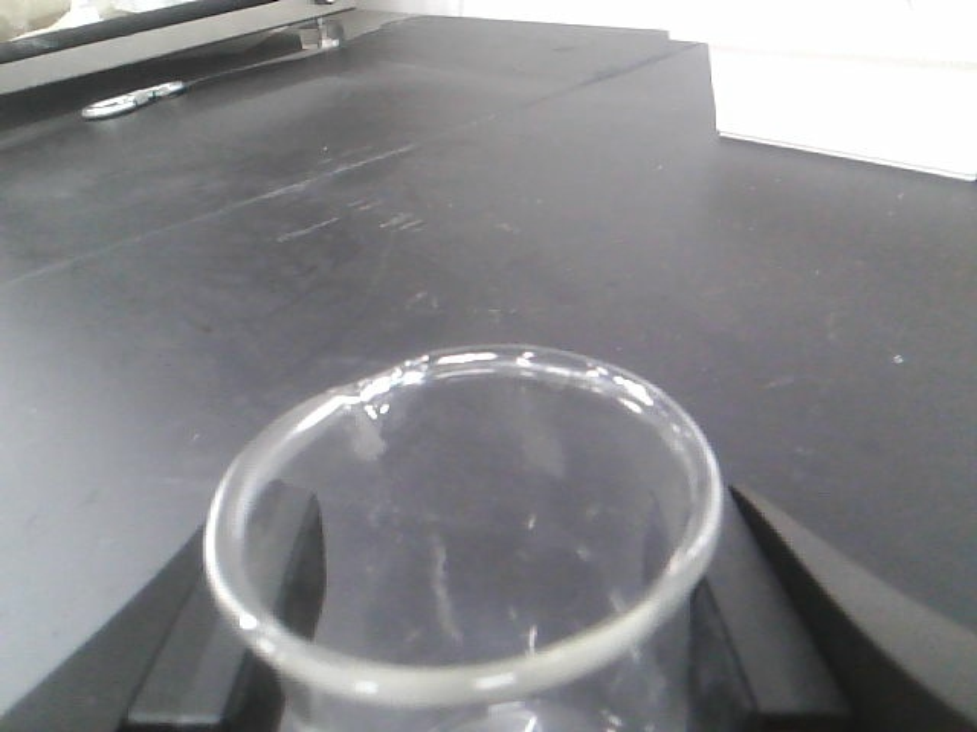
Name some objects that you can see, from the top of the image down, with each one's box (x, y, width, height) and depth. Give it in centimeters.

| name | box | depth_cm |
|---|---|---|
| white box | [670, 0, 307, 180] | 31.3 |
| silver metal object | [296, 17, 49, 33] | 79.7 |
| silver metal object | [81, 81, 107, 39] | 66.2 |

